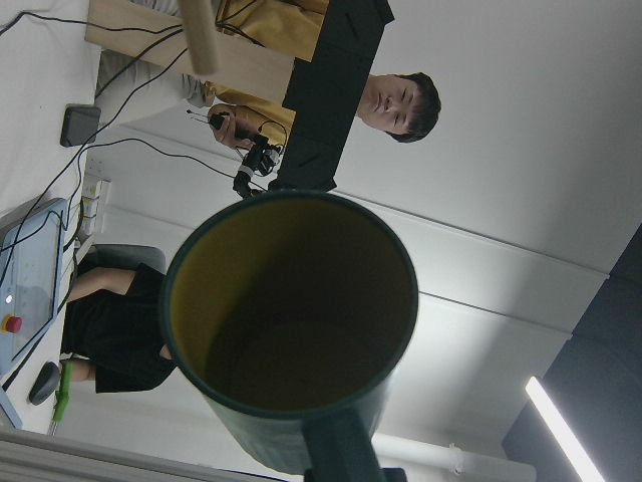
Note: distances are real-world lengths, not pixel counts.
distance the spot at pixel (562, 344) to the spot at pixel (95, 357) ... 258.6 cm.
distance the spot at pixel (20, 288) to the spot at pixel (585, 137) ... 251.8 cm.
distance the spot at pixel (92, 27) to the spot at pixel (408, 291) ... 96.5 cm.
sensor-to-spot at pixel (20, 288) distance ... 84.0 cm.
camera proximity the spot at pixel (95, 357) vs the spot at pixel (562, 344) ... The spot at pixel (95, 357).
